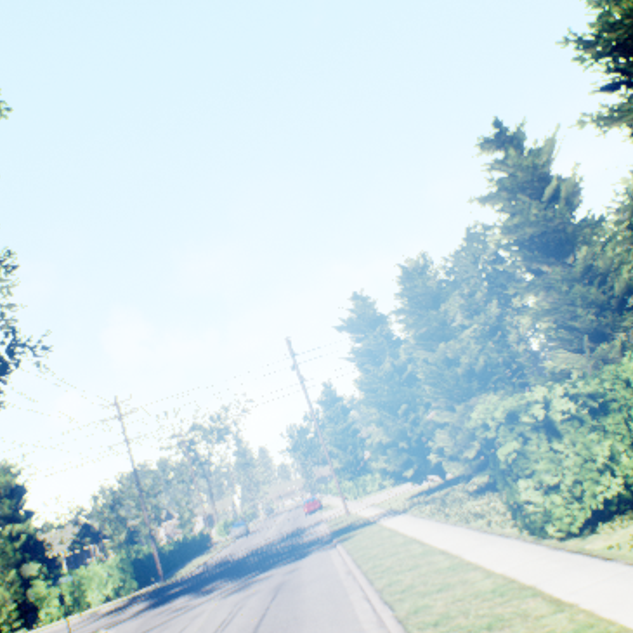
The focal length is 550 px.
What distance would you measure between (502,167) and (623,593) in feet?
54.9

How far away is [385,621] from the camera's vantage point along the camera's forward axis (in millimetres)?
8794

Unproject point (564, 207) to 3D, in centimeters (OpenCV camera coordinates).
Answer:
(809, -348, 1853)

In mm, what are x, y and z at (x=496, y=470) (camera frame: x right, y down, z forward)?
(3828, 3328, 11724)

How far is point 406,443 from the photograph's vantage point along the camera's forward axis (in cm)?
2963

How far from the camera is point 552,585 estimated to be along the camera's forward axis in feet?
25.2

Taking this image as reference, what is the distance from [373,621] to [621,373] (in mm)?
6709

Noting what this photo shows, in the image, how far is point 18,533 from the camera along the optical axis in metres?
34.0

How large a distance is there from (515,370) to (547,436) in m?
30.8

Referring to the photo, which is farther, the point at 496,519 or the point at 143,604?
the point at 143,604

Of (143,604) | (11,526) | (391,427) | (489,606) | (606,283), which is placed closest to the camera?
(489,606)

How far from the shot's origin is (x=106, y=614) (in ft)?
86.9

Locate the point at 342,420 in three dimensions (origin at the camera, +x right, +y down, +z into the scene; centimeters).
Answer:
(268, 1101, 5702)

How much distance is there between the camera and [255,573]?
21971mm

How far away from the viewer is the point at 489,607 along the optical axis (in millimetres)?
7616

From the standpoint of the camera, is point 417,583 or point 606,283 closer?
point 417,583

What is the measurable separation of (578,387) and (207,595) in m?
16.0

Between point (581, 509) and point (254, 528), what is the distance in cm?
6668

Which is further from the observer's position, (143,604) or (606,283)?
(143,604)

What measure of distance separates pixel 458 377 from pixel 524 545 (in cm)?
1167

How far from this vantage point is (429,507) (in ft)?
77.8

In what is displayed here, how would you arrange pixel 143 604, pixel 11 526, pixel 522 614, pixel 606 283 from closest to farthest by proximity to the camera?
pixel 522 614
pixel 606 283
pixel 143 604
pixel 11 526

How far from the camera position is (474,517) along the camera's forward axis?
1626cm
